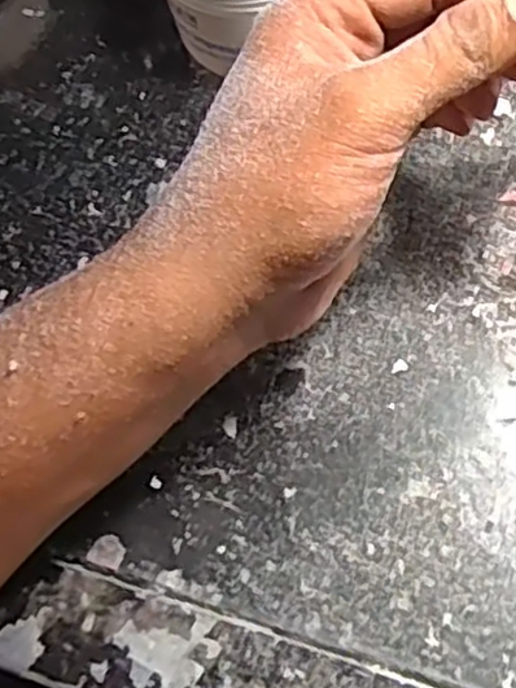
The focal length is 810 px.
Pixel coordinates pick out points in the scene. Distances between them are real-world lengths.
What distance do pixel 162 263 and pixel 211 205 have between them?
0.067ft

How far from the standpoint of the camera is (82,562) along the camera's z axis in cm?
29.3

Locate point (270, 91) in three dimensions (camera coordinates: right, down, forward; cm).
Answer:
(0.3, -6.8, 21.2)

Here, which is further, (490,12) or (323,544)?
(323,544)

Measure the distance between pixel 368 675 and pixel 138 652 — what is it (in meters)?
0.071

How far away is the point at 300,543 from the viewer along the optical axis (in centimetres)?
27.7

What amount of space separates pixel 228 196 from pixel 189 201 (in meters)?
0.013

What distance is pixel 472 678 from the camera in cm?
25.4

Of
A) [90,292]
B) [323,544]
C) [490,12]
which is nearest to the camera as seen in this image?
[490,12]

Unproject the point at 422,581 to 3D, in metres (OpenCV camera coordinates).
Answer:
(0.052, 0.072, 0.264)

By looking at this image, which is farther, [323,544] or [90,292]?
[323,544]

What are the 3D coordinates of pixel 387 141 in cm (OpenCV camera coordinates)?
(3.4, -5.3, 20.5)

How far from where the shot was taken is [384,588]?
26.6 cm

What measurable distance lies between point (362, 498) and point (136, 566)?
0.076 metres

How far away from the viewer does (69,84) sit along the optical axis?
0.377 m

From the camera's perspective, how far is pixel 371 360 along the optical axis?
29.6 centimetres

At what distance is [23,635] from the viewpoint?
0.287 m

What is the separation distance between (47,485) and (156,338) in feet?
0.172

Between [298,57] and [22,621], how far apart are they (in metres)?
0.196

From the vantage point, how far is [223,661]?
271 mm

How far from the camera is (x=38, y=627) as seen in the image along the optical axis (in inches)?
11.29

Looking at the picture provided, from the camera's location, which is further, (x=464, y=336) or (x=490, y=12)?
(x=464, y=336)

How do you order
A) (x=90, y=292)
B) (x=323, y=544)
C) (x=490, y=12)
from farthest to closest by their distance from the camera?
(x=323, y=544), (x=90, y=292), (x=490, y=12)
